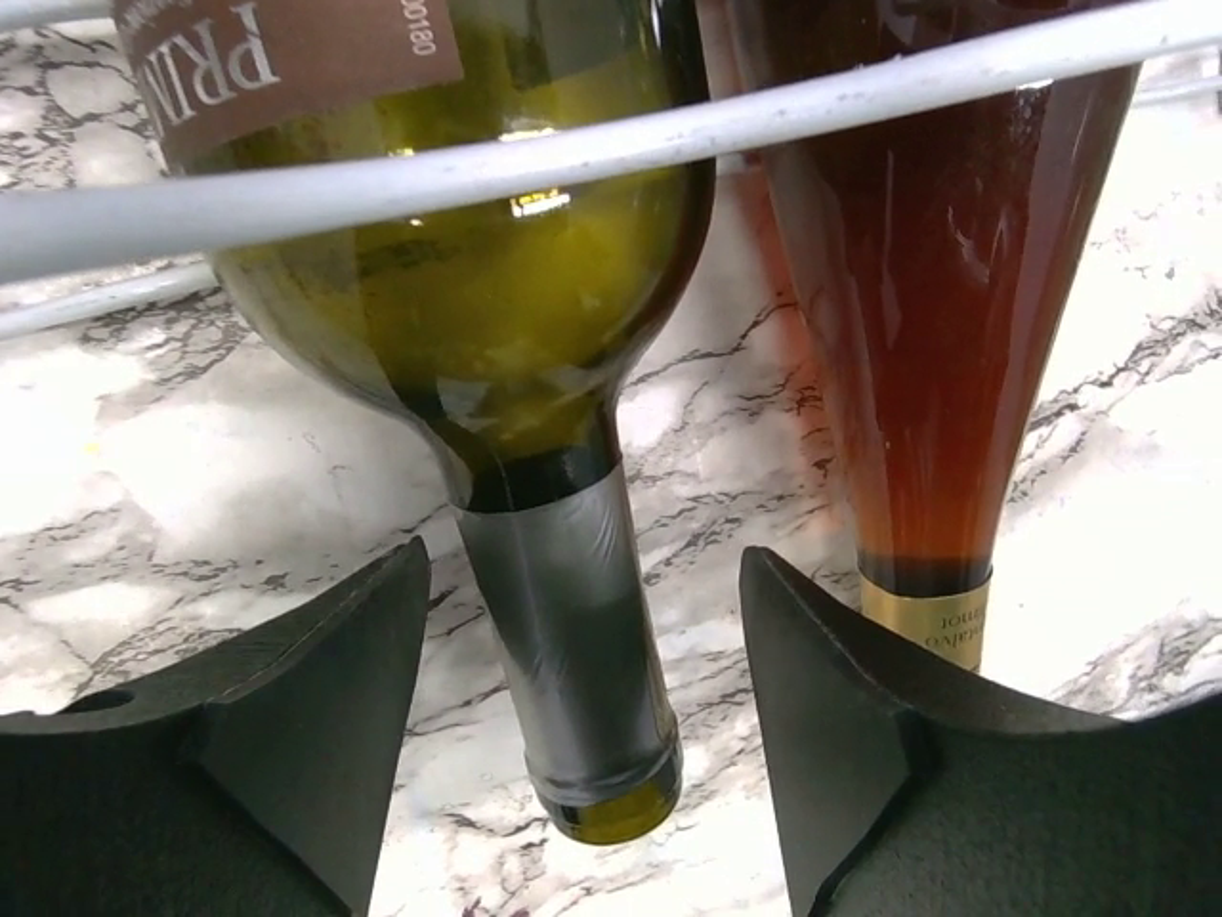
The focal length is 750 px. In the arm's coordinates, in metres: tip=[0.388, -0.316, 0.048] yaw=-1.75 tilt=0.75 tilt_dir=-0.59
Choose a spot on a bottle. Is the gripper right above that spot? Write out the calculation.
Bottle: pixel (489, 323)
Where the gripper would land: (583, 562)
Gap right in the picture ≈ -0.026 m
Gap up in the picture ≈ 0.047 m
Picture right, in the arm's axes = (cos(yaw), sin(yaw)) = (cos(-1.75), sin(-1.75)) = (-0.178, -0.984)
Picture up, in the arm's axes = (-sin(yaw), cos(yaw)) = (0.984, -0.178)
Move = gap right · picture right + gap up · picture up = -0.026 · (-0.178, -0.984) + 0.047 · (0.984, -0.178) = (0.051, 0.017) m
Target = tip + move = (0.388, -0.316) + (0.051, 0.017) = (0.439, -0.299) m
Distance to move = √(0.051² + 0.017²) = 0.054 m
Lined up (within 0.02 m)? 0.054 ≥ 0.02, so no
